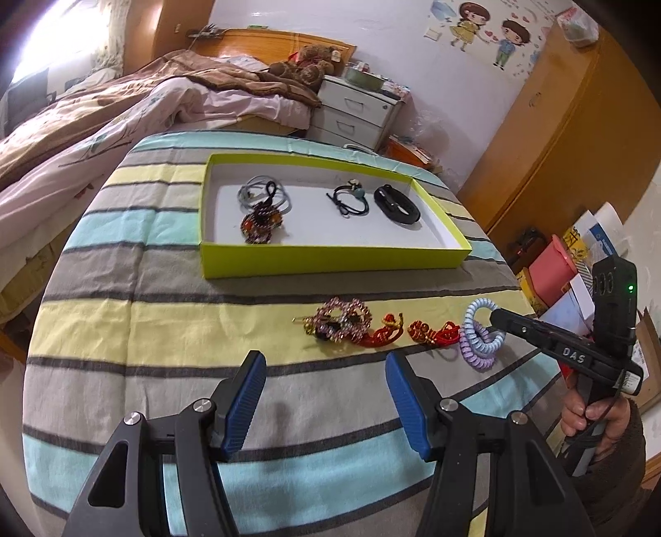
**Question:** How much further from the camera does point (420, 485) appear to be than point (211, 433)? Reply in plain English.
**Answer:** From the viewpoint, point (420, 485) is farther than point (211, 433) by approximately 6 centimeters.

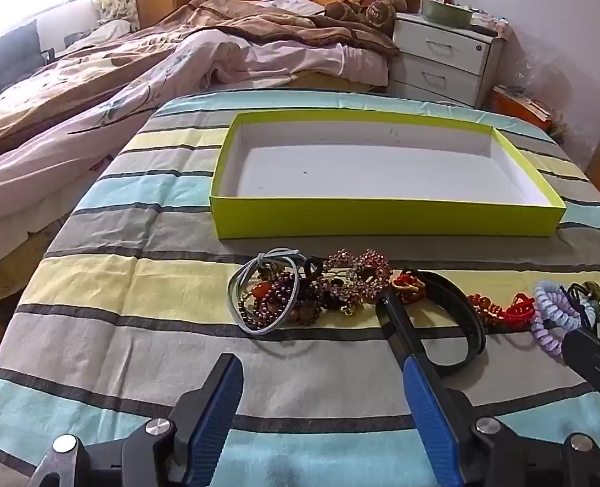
**Question:** How much further from the camera does point (496, 158) appear to be than point (347, 435)? Reply in plain English.
**Answer:** From the viewpoint, point (496, 158) is farther than point (347, 435) by approximately 18 centimeters.

